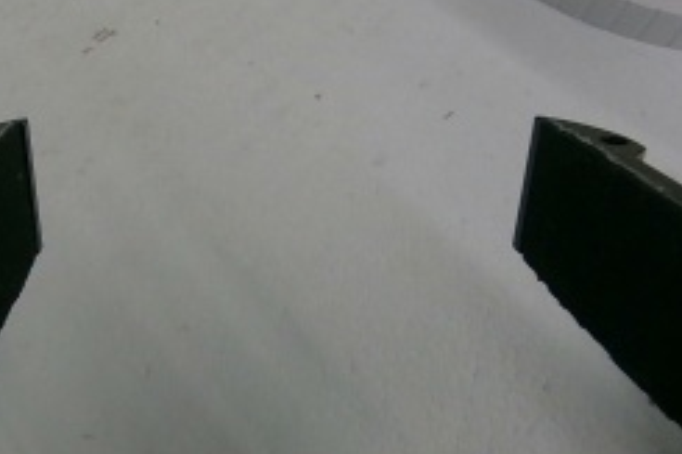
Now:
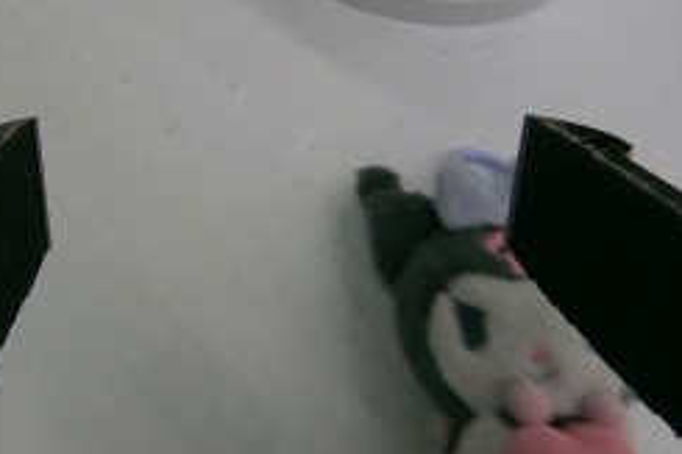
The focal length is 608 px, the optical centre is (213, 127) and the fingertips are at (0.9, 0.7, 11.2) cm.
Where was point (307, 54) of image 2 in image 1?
[538, 79]
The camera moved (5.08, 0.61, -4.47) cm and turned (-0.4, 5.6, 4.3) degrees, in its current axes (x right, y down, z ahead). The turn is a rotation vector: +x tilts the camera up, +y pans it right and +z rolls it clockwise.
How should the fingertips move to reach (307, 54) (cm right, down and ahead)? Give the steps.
Same point in image 1: (538, 79)
Lens distortion: small
Without the rotation = (538, 79) rotated by (0.4, -5.6, -4.3) degrees = (461, 56)
Shift in x = 461 - 307 = 154 px
Pixels from centre = 461 - 213 = 248 px
Depth = (focal length * move right - pixels from centre * move ahead) / shift = (608 * 5.08 - 248 * (-4.47)) / 154 = (3088.64 - (-1108.56)) / 154 = 4197.2 / 154 = 27.3 cm
Right of the camera = (x - centre x) * depth / focal length = (307 - 213) * 27.3 / 608 = 4.2 cm
Down from the camera = (y - centre y) * depth / focal length = (54 - 127) * 27.3 / 608 = -3.3 cm
Offset = (right, down, depth) - fingertips = (4.2, -3.3, 27.3) - (0.9, 0.7, 11.2) = (3.3, -4.0, 16.1) cm
Is that point where the fingertips would close? no
